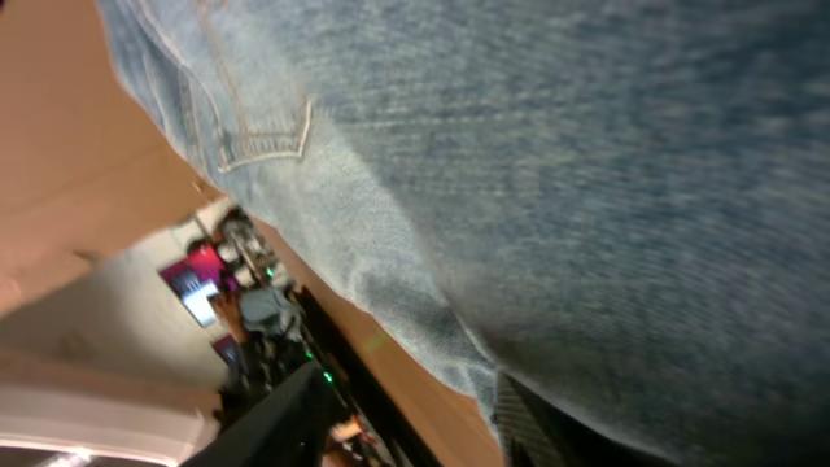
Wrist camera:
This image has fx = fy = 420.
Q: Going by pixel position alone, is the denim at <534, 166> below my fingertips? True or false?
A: False
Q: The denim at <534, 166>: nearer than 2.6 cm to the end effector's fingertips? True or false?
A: False
